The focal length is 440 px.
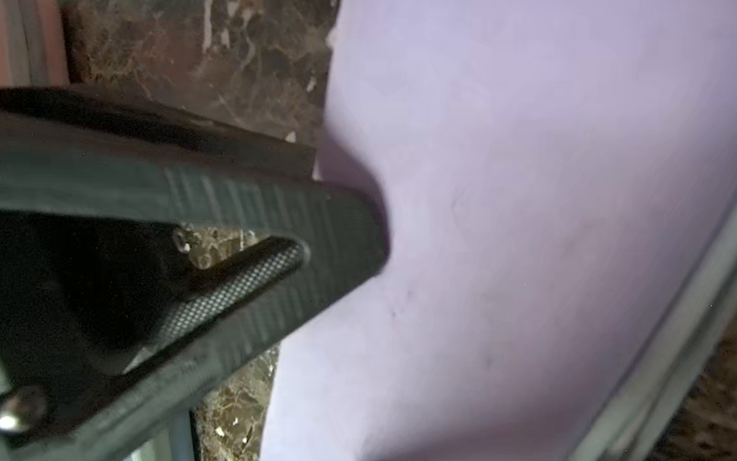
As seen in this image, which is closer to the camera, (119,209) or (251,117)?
(119,209)

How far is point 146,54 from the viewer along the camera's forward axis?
23.7cm

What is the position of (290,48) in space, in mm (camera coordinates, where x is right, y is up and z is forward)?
(-25, 58, 162)

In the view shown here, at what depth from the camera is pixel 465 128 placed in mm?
79

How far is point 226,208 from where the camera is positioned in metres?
0.080

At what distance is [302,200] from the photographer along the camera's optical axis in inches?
3.23

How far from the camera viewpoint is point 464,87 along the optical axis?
77 mm

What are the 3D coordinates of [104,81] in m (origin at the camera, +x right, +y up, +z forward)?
(-0.141, 0.075, 0.274)

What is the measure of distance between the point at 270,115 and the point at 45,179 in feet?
0.351

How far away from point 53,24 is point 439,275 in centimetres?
30.4

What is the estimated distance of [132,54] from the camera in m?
0.248

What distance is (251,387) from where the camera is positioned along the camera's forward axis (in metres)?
0.206

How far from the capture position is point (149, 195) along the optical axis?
3.03 inches

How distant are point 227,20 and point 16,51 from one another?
0.528 feet

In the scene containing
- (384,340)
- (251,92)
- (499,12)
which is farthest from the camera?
(251,92)

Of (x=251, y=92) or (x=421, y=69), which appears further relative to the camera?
(x=251, y=92)

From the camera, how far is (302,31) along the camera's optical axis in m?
0.157

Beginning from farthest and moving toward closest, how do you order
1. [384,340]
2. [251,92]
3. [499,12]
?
[251,92] > [384,340] > [499,12]

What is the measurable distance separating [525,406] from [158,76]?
21.9 centimetres

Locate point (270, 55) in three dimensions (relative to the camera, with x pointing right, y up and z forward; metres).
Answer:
(-0.033, 0.058, 0.170)

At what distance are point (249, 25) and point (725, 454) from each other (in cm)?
19.0

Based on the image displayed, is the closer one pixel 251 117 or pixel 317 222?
pixel 317 222
